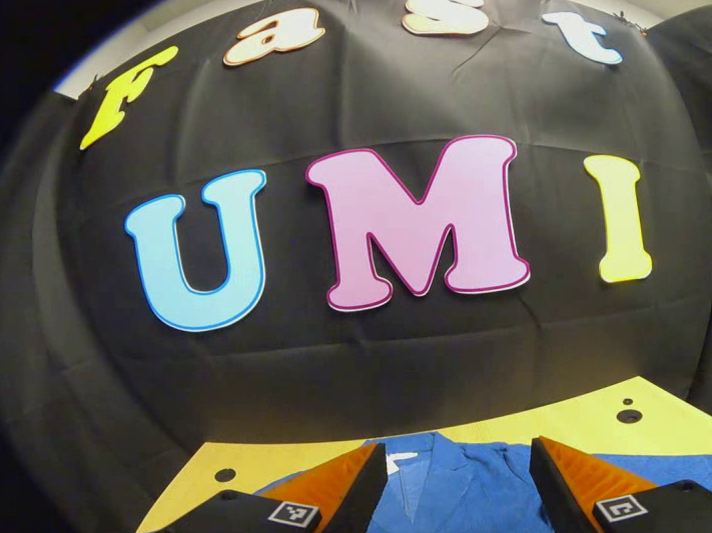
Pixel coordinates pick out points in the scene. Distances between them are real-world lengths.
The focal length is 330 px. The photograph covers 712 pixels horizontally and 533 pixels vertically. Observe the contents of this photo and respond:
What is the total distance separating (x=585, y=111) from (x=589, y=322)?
0.530m

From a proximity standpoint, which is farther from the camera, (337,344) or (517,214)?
(337,344)

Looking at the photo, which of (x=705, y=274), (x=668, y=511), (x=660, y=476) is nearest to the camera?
(x=668, y=511)

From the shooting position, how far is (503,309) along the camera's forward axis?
539 millimetres

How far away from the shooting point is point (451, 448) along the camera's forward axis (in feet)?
1.653

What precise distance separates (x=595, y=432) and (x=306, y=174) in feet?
2.579

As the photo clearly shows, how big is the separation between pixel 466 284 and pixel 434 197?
0.607 feet

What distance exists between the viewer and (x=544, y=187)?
0.507m

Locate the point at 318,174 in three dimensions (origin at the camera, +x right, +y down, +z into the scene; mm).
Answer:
(-75, -188, 562)

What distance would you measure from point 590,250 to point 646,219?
0.606 feet

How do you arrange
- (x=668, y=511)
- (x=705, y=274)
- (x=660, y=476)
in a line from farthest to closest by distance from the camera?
(x=705, y=274), (x=660, y=476), (x=668, y=511)

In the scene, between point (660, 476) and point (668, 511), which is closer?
point (668, 511)

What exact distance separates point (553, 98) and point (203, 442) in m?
1.257

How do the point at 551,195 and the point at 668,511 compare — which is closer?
the point at 668,511

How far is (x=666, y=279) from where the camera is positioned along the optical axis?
47.3cm

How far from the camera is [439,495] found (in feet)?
1.231

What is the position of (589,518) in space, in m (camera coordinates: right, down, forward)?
(0.057, 0.078, 0.042)

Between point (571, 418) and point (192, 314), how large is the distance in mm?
834

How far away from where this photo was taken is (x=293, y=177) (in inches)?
22.49

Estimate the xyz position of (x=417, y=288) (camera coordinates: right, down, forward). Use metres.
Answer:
(0.107, 0.044, 0.554)

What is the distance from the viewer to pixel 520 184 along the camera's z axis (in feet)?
1.685

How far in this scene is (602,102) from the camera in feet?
1.536

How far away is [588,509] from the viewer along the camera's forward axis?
47 millimetres
